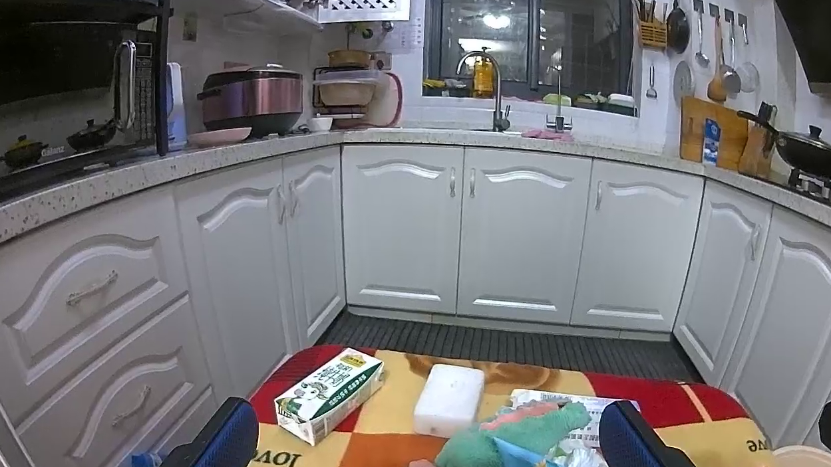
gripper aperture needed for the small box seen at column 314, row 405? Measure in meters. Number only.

0.054

